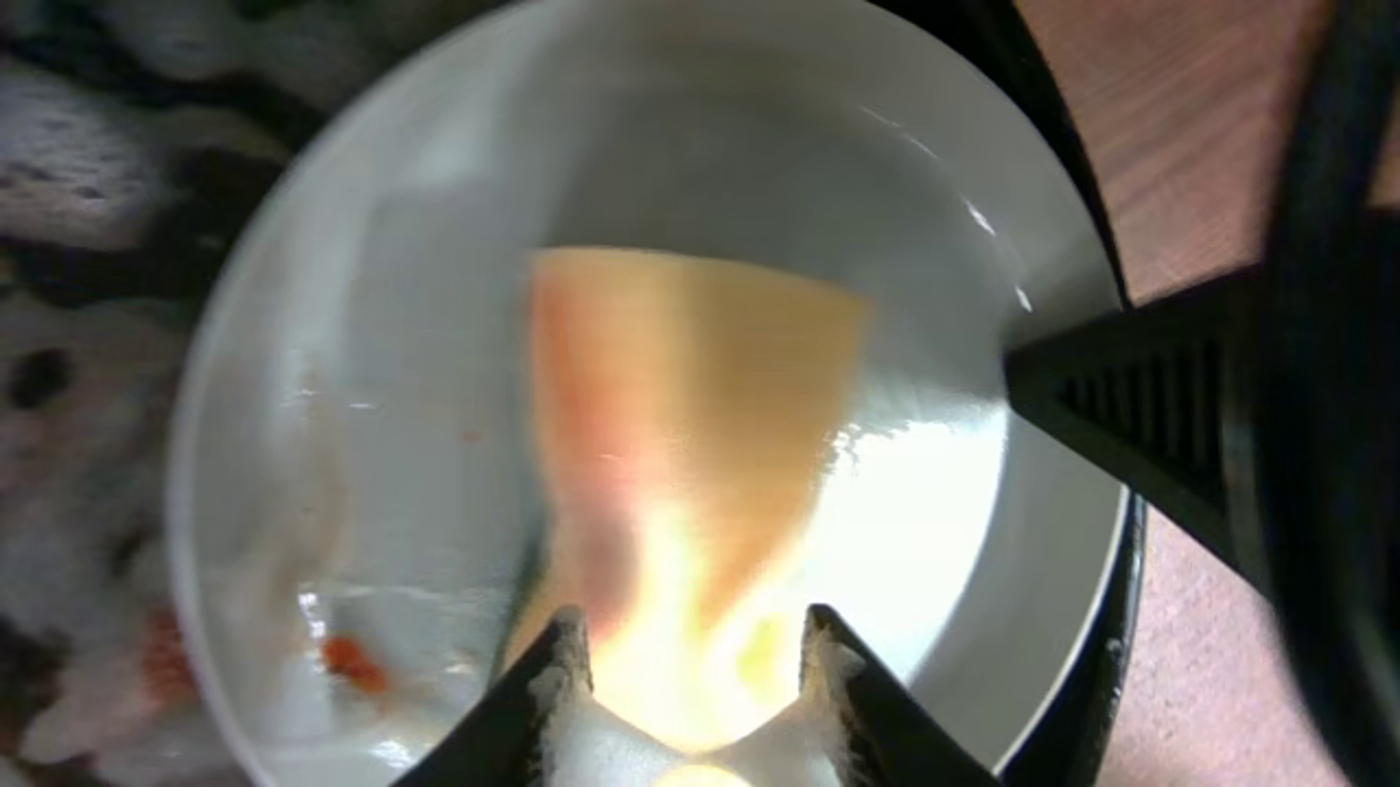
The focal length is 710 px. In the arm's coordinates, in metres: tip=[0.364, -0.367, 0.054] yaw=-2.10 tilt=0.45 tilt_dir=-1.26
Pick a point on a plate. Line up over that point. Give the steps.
Plate: at (285, 329)
Spot straight below the gripper: (620, 534)
Error right in the picture ≈ -0.057 m
Error up in the picture ≈ 0.041 m
Picture right, in the arm's axes = (cos(yaw), sin(yaw)) = (cos(-2.10), sin(-2.10)) = (-0.505, -0.863)
Picture up, in the arm's axes = (-sin(yaw), cos(yaw)) = (0.863, -0.505)
Move = error right × picture right + error up × picture up = -0.057 × (-0.505, -0.863) + 0.041 × (0.863, -0.505) = (0.064, 0.028) m
Target = tip + move = (0.364, -0.367) + (0.064, 0.028) = (0.428, -0.339) m
Length of the move = √(0.064² + 0.028²) = 0.070 m
Lined up before the move (within 0.02 m)? 0.070 ≥ 0.02, so no
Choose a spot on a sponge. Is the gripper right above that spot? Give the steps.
Sponge: at (681, 440)
Spot straight below the gripper: (620, 534)
Error right in the picture ≈ 0.014 m
Error up in the picture ≈ 0.018 m
Picture right, in the arm's axes = (cos(yaw), sin(yaw)) = (cos(-2.10), sin(-2.10)) = (-0.505, -0.863)
Picture up, in the arm's axes = (-sin(yaw), cos(yaw)) = (0.863, -0.505)
Move = error right × picture right + error up × picture up = 0.014 × (-0.505, -0.863) + 0.018 × (0.863, -0.505) = (0.008, -0.021) m
Target = tip + move = (0.364, -0.367) + (0.008, -0.021) = (0.372, -0.388) m
Length of the move = √(0.008² + (-0.021)²) = 0.022 m
Lined up (within 0.02 m)? 0.022 ≥ 0.02, so no
